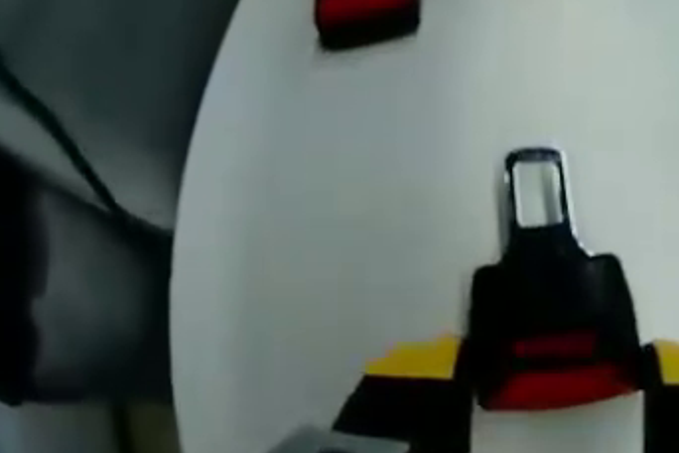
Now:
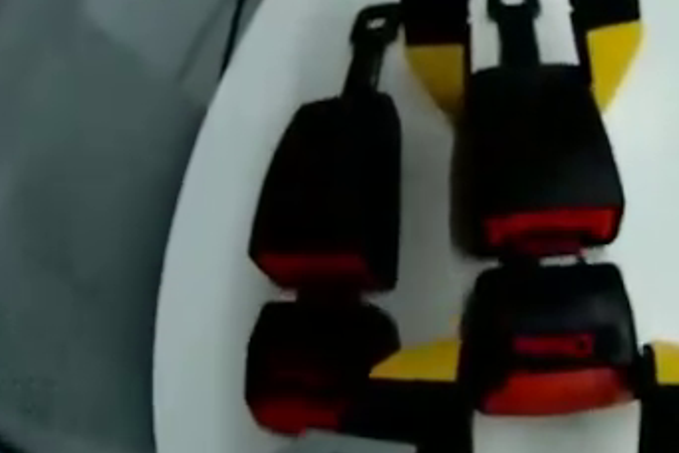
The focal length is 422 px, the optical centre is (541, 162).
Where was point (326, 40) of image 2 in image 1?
out of view
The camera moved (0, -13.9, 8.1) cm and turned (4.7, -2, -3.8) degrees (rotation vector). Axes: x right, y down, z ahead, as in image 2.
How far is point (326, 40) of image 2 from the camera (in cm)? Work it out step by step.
Match in image 1: out of view, so can't triangulate
Depth by eye ≈ 20.9 cm
